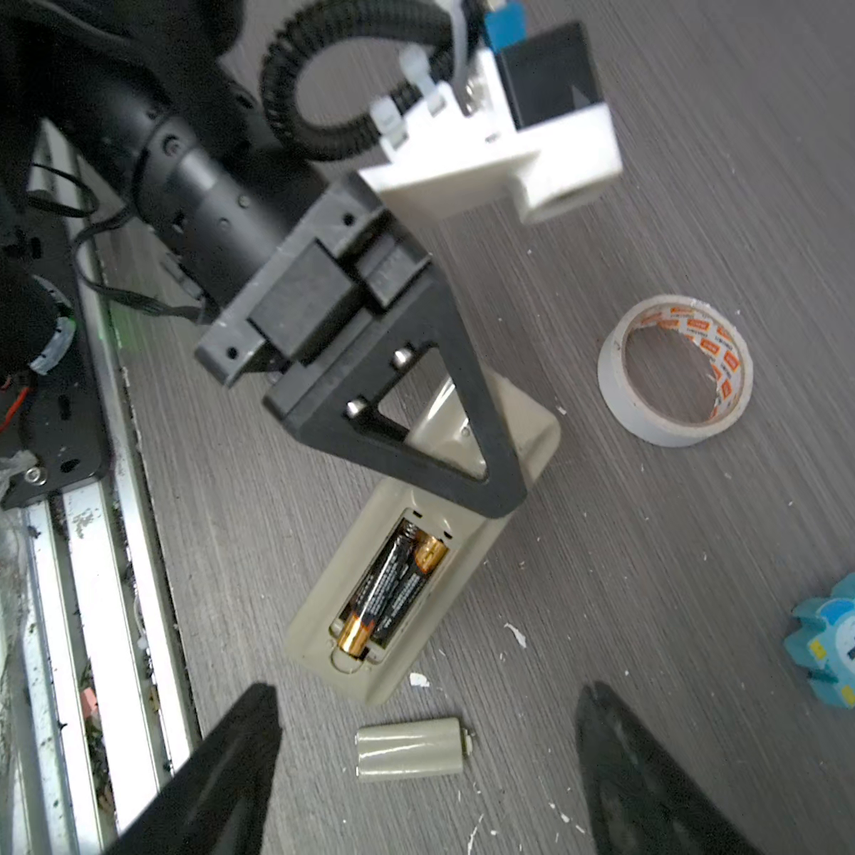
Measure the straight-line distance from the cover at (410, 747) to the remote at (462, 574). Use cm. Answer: 13.0
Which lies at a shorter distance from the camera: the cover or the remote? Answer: remote
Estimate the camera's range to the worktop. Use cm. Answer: 35.4
